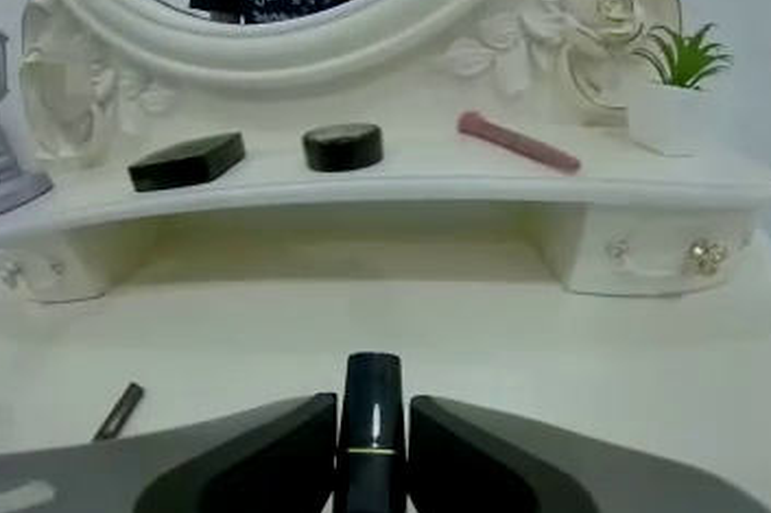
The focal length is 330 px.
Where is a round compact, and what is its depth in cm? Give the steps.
Pixel: (344, 149)
Edge pixels: (305, 152), (381, 143)
Size in pixels = √((381 − 305)² + (152 − 143)²) = 77 px
Actual size ≈ 4.4 cm
Distance from the camera = focal length × actual size ÷ size in pixels = 330 × 4.4 ÷ 77 = 18.9 cm
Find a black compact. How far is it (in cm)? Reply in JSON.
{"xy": [184, 162], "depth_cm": 18.4}
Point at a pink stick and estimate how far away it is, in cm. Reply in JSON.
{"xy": [516, 145], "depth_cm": 18.9}
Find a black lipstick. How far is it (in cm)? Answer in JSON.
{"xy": [368, 476], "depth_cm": 9.2}
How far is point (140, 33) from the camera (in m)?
0.214
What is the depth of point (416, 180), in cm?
17.0
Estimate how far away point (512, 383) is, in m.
0.157
